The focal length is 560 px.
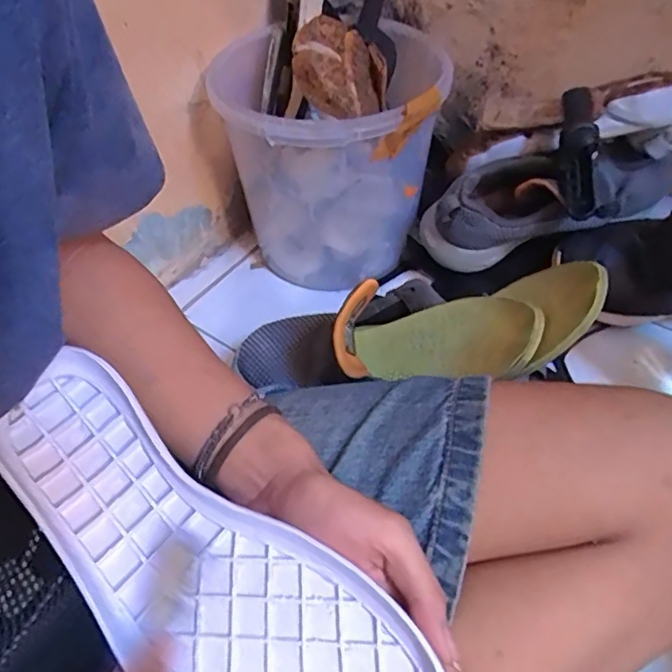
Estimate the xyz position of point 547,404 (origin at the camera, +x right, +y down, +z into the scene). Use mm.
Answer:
(124, 40, 330)

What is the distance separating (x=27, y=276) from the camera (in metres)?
0.25

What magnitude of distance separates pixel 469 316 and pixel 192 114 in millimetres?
381

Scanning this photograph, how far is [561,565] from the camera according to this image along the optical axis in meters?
0.29

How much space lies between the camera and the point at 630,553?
284mm

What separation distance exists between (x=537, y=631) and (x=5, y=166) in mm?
319

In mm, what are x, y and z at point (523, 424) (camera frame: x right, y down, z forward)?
(109, 51, 327)

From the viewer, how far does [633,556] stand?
0.931 ft

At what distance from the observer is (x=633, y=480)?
0.956 ft

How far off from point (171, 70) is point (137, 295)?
1.054ft

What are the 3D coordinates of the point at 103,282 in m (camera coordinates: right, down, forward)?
(-0.155, -0.036, 0.367)

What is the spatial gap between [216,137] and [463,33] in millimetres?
346

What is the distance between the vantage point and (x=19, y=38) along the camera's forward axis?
0.21 metres

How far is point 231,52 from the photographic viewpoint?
59.6cm

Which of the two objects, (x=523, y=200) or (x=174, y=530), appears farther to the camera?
(x=523, y=200)

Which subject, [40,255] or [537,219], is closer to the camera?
[40,255]

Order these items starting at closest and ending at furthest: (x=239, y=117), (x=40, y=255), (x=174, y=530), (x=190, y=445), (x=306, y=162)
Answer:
(x=40, y=255), (x=174, y=530), (x=190, y=445), (x=239, y=117), (x=306, y=162)

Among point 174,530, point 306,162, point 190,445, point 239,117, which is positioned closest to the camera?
point 174,530

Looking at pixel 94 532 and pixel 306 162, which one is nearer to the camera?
pixel 94 532

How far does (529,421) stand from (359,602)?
0.14m

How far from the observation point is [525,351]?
16.52 inches

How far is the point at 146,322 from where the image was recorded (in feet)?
1.18

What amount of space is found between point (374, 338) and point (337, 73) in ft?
0.82
